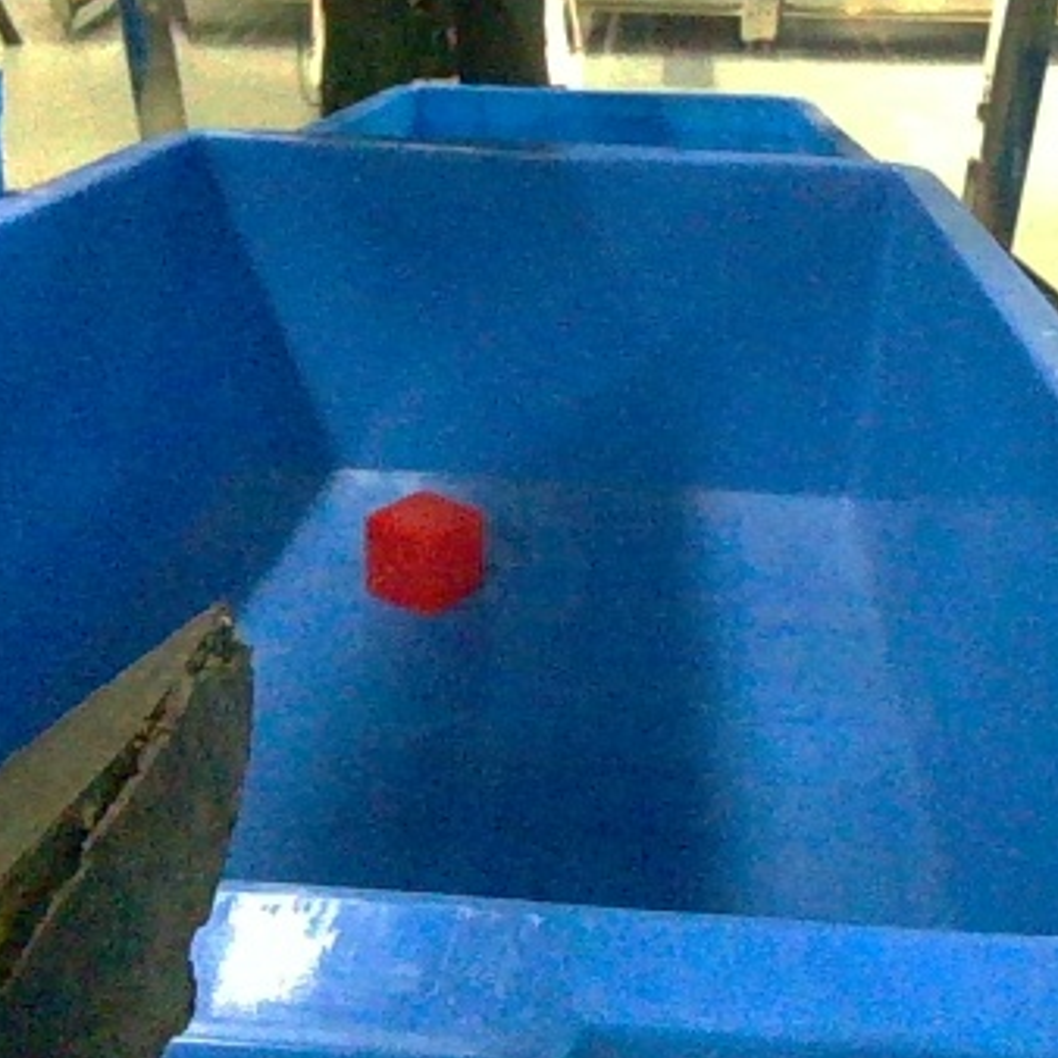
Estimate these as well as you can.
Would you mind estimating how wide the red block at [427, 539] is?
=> Width-wise, the red block at [427, 539] comes in at 1.9 inches.
